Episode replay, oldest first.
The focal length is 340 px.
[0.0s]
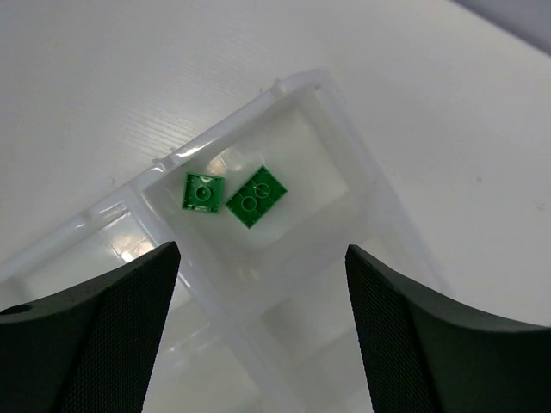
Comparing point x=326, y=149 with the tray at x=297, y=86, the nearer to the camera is the tray at x=297, y=86.
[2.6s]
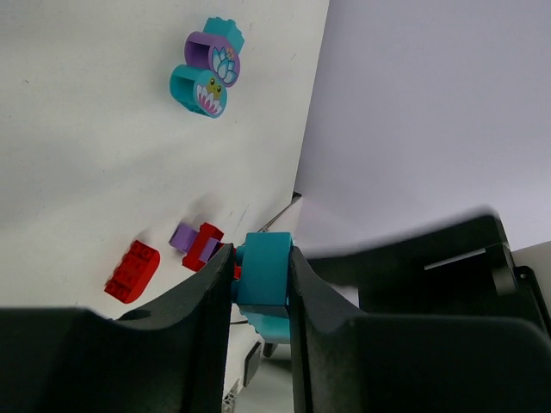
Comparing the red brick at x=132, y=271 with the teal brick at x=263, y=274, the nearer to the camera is the teal brick.
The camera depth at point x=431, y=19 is 58.0cm.
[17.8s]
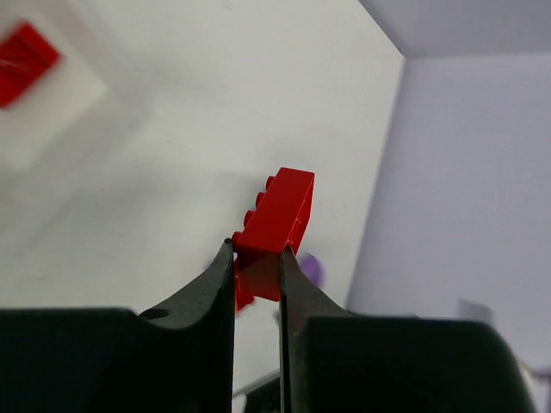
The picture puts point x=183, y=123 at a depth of 37.3cm.
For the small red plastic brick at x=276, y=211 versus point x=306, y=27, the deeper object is point x=306, y=27.
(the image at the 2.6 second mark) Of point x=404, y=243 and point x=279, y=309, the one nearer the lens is point x=279, y=309.
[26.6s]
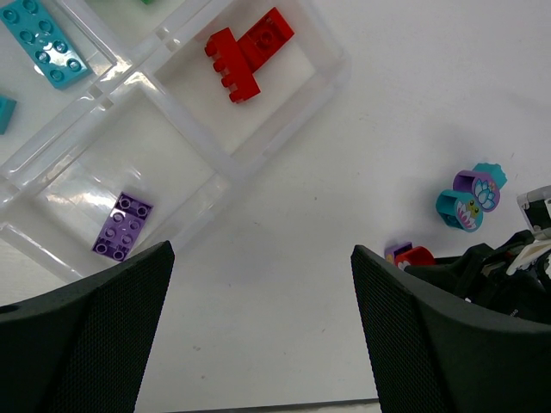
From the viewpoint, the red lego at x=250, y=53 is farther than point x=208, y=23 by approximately 6.6cm.
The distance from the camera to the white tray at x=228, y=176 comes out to 27.9cm.
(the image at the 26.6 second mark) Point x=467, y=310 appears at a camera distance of 8.0cm.
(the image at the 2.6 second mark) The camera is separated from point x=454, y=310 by 18.1cm.
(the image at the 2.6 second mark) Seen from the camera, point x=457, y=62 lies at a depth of 58.9cm.
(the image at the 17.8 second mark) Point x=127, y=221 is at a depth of 34.9cm.
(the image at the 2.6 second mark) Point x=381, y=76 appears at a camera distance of 65.3cm.
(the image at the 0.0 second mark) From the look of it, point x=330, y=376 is 34.3cm from the camera.
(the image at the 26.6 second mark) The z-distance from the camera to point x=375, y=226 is 44.0cm.
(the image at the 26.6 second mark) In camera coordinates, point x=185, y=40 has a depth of 25.3cm.
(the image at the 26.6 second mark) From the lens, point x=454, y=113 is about 44.8cm away.
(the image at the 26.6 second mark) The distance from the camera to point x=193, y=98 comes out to 33.5cm.
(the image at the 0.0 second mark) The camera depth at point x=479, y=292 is 35.7cm.
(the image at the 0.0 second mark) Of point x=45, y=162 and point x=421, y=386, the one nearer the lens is point x=421, y=386.
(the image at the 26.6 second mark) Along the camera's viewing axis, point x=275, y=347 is 42.4cm out.
